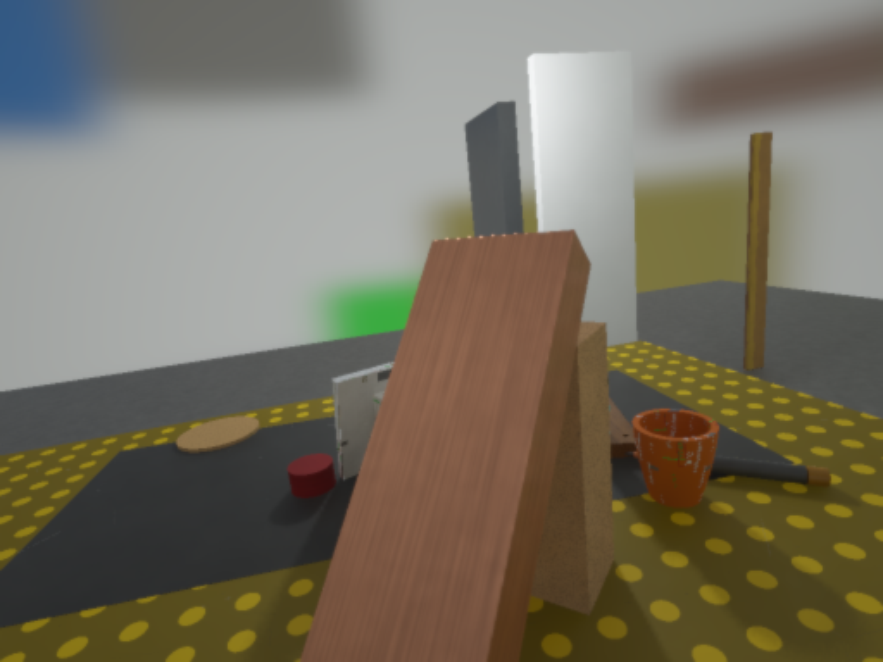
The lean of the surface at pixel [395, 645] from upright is 39 degrees.
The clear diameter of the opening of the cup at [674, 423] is 4.7 centimetres.
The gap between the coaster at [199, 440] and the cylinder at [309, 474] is 13.9 centimetres.
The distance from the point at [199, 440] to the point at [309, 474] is 21.4 centimetres.
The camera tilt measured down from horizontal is 13 degrees.
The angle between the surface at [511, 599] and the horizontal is 90 degrees.
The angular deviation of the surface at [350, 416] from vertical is 12 degrees.
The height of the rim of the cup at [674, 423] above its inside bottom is 5.3 centimetres.
